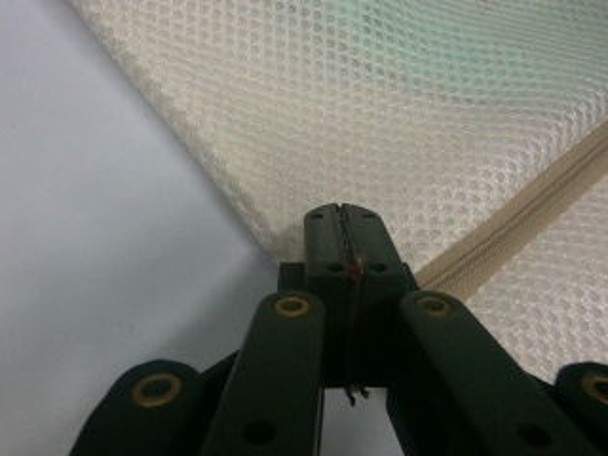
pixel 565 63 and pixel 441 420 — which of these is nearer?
pixel 441 420

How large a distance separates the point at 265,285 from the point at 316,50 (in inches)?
3.20

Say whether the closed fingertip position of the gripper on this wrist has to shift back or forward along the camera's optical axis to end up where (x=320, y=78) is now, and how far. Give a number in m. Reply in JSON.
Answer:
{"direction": "forward", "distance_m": 0.024}

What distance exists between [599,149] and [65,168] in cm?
17.1

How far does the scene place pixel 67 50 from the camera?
136 millimetres

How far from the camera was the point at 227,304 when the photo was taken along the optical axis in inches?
4.32

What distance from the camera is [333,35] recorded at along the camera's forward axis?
0.140m

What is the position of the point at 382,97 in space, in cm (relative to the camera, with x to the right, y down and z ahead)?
(2.7, -4.4, 13.9)

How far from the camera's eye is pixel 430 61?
143mm

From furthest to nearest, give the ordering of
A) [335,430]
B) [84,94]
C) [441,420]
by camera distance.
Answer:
[84,94], [335,430], [441,420]

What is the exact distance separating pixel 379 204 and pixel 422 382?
5.6 centimetres

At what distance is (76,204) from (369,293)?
0.089 meters

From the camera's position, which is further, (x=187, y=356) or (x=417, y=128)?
(x=417, y=128)

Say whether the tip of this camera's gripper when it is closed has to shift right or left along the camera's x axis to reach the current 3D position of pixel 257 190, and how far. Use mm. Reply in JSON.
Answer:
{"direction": "left", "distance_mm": 22}

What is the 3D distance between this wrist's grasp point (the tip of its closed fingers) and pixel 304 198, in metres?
0.018

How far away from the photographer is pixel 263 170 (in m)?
0.123

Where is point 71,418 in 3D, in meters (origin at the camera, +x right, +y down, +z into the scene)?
(-0.055, 0.045, 0.097)

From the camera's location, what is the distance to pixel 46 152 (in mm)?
121

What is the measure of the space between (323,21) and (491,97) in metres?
0.063

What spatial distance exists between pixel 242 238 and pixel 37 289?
0.181 ft

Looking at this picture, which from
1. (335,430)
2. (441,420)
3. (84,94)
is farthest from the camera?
(84,94)

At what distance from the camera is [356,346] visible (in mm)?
77

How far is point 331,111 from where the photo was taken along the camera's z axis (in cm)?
13.5

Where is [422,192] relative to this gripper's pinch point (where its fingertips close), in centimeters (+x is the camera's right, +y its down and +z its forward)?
(2.4, -1.7, 0.1)

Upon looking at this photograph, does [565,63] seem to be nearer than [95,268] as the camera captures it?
No

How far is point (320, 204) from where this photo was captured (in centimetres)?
10.8

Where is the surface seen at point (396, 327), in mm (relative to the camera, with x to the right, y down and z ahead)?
(16, 17, 72)
